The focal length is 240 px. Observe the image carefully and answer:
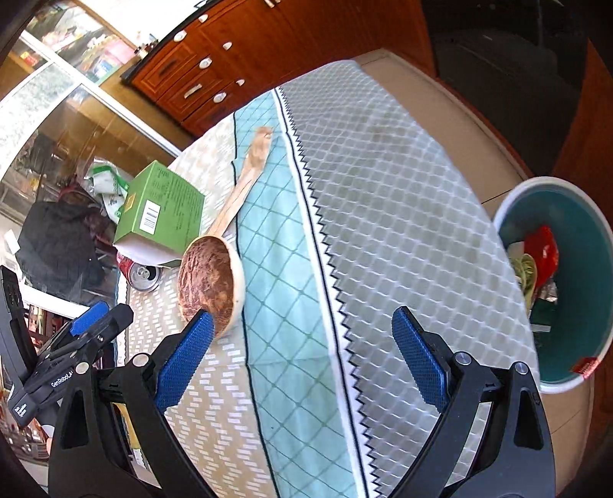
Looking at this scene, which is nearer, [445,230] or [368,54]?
[445,230]

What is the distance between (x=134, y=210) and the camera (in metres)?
0.197

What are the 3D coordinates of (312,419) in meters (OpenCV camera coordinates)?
(0.007, 0.131, 0.145)

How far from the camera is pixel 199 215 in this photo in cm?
28.2

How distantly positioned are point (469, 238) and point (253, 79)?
4.207 ft

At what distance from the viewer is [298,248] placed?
20.3 cm

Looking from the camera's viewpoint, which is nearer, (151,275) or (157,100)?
(151,275)

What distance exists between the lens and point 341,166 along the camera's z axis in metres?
0.211

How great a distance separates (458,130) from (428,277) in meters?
0.809

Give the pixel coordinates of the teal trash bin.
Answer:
(579,307)

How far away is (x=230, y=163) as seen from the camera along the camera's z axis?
0.987 feet

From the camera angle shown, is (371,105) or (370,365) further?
(371,105)

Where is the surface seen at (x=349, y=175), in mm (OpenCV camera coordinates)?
(42, -64, 203)

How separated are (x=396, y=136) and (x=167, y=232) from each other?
0.830 ft

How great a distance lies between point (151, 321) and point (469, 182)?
857 millimetres

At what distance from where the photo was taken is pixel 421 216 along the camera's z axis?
6.31 inches

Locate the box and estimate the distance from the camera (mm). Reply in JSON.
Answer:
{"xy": [163, 209], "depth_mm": 225}

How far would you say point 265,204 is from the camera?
24.1 centimetres

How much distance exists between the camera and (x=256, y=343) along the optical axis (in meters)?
0.191
